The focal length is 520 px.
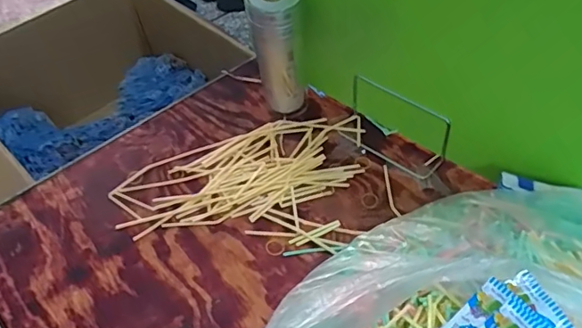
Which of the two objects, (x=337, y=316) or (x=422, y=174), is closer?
(x=337, y=316)

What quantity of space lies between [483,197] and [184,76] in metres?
0.886

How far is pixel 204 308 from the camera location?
593 mm

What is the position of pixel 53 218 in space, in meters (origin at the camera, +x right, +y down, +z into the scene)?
(-0.309, 0.072, 0.717)

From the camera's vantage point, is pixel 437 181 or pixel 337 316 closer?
pixel 337 316

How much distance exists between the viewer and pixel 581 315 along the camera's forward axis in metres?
0.419

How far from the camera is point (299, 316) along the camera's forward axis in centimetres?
46.8

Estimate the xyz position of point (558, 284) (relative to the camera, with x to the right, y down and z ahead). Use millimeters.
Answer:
(231, 104, 431)

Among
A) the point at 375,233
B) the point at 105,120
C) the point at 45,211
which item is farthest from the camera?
the point at 105,120

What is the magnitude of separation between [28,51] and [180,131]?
57.9 centimetres

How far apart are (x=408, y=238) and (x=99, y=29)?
102.7 centimetres

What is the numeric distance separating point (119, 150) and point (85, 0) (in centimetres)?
59.0

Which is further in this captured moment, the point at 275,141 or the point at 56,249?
the point at 275,141

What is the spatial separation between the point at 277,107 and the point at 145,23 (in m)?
0.654

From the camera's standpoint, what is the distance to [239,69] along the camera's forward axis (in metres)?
0.857

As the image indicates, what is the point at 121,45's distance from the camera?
133.7 cm

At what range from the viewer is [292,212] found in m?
0.666

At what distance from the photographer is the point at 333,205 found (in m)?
0.665

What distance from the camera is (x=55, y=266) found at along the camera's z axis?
0.654m

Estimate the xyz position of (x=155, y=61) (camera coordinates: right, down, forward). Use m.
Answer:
(-0.326, -0.249, 1.308)

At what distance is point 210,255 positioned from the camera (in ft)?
2.085

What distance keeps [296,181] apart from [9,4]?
238.0cm

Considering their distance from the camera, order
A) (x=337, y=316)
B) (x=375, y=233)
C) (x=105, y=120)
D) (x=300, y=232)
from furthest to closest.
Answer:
1. (x=105, y=120)
2. (x=300, y=232)
3. (x=375, y=233)
4. (x=337, y=316)
